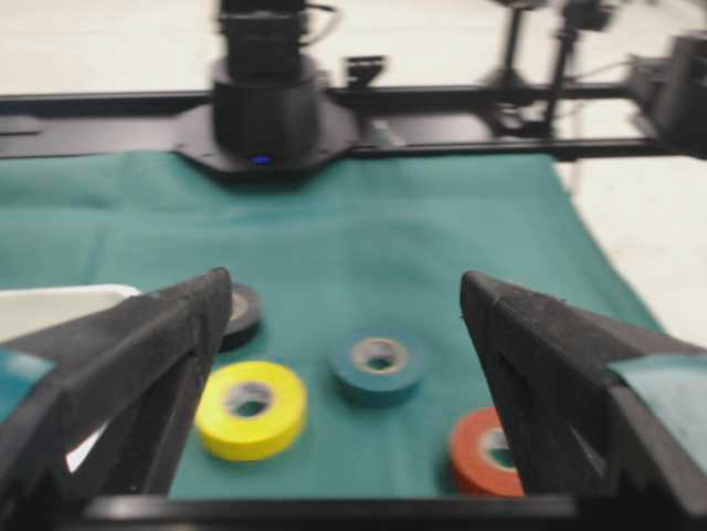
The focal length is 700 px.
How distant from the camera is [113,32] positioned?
2.95 meters

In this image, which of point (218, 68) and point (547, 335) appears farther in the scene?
point (218, 68)

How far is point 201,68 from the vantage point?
268.5 centimetres

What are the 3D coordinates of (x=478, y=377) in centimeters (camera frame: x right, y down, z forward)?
(10.1, 8.9, 53.0)

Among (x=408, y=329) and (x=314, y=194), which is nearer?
(x=408, y=329)

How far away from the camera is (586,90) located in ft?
3.21

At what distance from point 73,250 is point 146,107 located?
0.32 metres

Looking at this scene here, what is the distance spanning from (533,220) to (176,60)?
2314mm

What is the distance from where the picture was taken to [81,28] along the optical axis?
2977 millimetres

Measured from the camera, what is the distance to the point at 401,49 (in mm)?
2787

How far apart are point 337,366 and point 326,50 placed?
2.42m

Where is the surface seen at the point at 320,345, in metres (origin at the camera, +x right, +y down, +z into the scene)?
(-0.019, 0.068, 0.554)

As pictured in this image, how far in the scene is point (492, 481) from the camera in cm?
43.2

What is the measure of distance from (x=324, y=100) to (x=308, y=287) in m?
0.36

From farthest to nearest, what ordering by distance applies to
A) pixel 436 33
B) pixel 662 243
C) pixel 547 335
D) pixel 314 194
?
pixel 436 33 → pixel 662 243 → pixel 314 194 → pixel 547 335

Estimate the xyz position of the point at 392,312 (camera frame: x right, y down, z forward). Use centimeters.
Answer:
(4.0, 4.4, 58.8)

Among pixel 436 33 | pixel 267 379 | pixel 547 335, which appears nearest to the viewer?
pixel 547 335

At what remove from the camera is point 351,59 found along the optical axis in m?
0.94

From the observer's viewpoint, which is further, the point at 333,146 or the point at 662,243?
the point at 662,243

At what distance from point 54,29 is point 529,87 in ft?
8.55

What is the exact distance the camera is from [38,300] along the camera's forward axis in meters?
0.54

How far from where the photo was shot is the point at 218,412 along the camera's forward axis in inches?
18.65

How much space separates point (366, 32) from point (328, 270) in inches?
97.94
